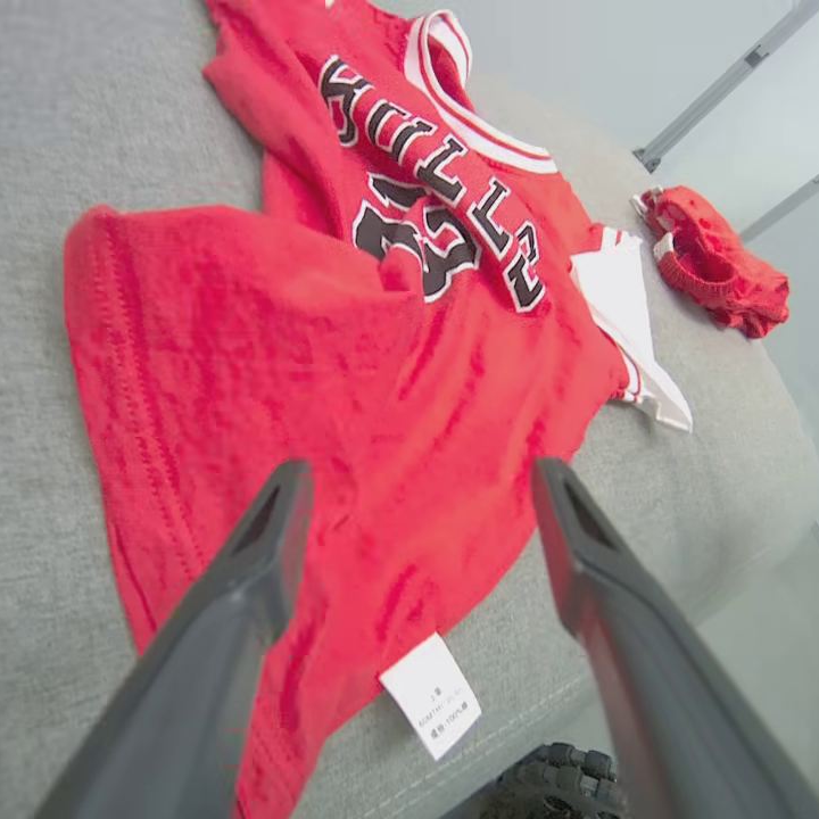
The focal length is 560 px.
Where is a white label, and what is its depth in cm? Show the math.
Position in the image: (431, 695)
Edge pixels: (407, 655), (463, 736)
Size in the image = sqrt((463 - 407)**2 + (736 - 655)**2) = 98 px
Physical size ~ 3.3 cm
Distance = focal length * physical size / size in the image = 560 * 3.3 / 98 = 18.9 cm
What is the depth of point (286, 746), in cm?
14.8
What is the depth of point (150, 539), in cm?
15.0
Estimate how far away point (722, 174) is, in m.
1.402
